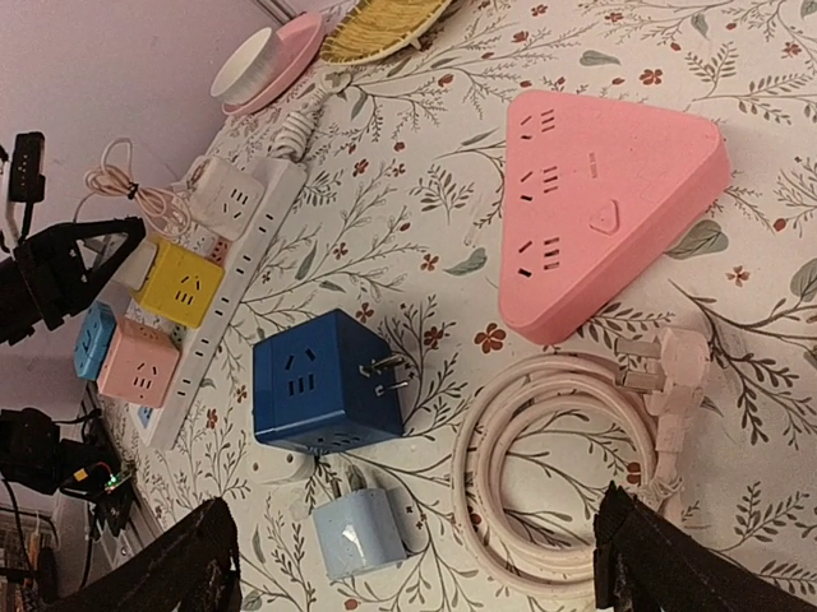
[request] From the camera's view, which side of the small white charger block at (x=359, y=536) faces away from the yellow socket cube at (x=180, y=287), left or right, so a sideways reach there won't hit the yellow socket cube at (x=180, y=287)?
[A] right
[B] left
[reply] A
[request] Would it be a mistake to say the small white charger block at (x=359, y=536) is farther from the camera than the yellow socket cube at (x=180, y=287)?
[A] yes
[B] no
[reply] A
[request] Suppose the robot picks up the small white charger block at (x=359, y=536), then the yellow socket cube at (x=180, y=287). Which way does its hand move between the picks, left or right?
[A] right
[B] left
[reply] B
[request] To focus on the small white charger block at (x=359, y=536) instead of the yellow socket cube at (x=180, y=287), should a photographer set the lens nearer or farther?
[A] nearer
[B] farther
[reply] A
